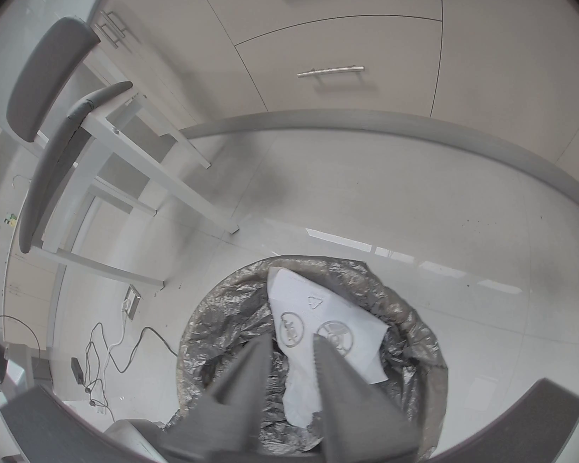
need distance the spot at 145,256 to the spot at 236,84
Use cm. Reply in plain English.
The distance separating the spot at 145,256 and the spot at 236,84 is roughly 70.9 centimeters.
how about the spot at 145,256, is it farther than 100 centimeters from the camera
no
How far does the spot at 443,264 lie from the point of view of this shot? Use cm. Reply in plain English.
The camera is separated from the spot at 443,264 by 30.3 centimeters.
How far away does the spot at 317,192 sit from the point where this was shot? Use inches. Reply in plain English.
The spot at 317,192 appears at a camera distance of 18.6 inches.
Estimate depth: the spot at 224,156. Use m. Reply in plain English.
Measured from the camera, the spot at 224,156 is 0.691 meters away.
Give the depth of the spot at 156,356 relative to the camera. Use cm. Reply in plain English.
From the lens, the spot at 156,356 is about 42.0 centimeters away.
